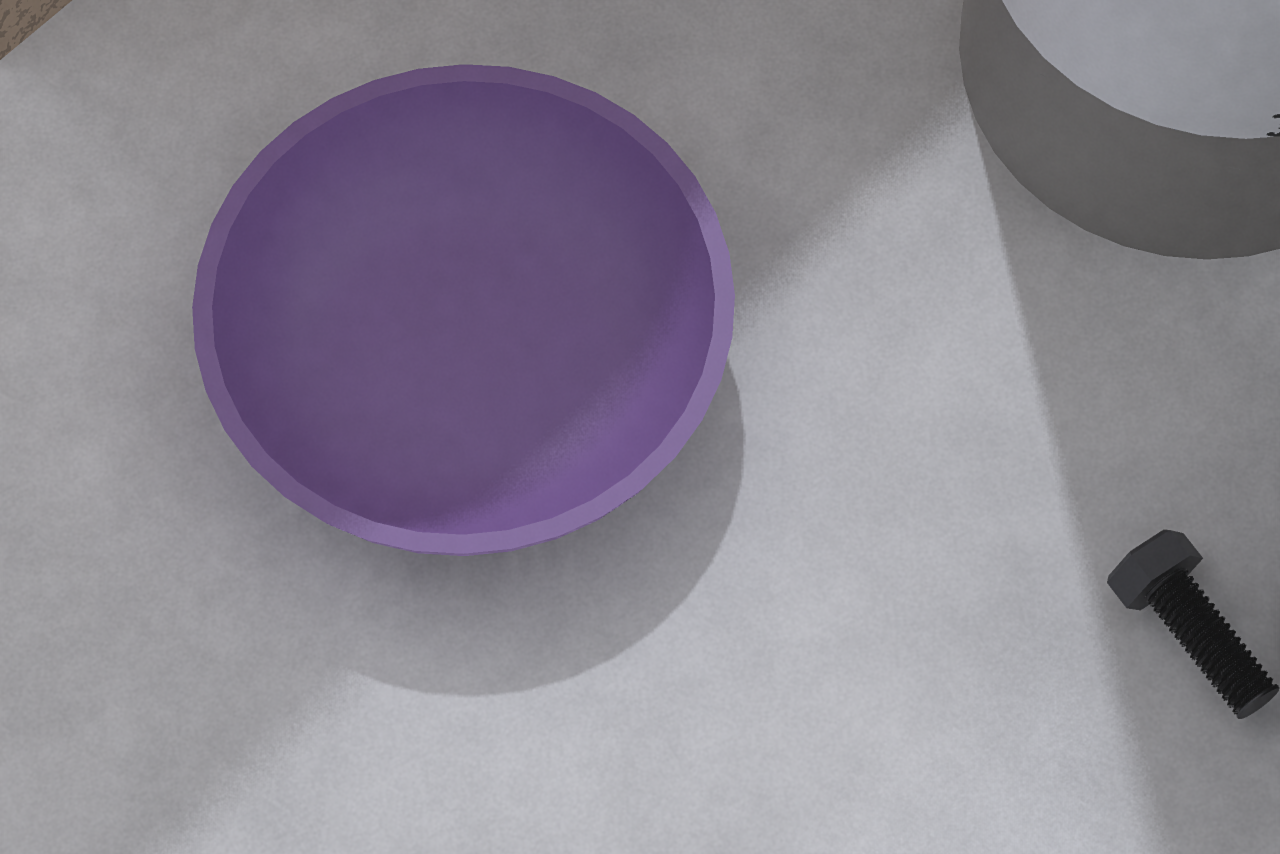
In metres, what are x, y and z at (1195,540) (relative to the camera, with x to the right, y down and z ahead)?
(0.085, 0.017, 0.520)

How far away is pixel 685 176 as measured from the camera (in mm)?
523

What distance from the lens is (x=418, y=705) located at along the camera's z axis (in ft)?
1.674

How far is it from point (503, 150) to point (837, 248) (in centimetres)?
5.5

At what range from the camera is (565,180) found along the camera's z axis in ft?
1.760

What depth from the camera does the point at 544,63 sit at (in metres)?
0.554

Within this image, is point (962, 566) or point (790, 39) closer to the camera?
point (962, 566)

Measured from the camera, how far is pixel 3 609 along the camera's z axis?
51.7 cm

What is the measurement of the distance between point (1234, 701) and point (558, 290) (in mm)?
122

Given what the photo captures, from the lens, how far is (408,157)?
537mm

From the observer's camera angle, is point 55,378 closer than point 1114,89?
No

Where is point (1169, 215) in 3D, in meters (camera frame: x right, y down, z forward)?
(0.082, -0.033, 0.527)

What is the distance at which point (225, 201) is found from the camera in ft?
1.712

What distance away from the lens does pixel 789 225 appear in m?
0.542

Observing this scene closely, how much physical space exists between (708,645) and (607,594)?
0.017 m

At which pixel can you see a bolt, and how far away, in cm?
(1191, 618), 50.4 cm

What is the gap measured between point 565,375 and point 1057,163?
0.083 meters

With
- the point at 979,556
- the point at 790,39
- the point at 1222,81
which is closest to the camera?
the point at 1222,81
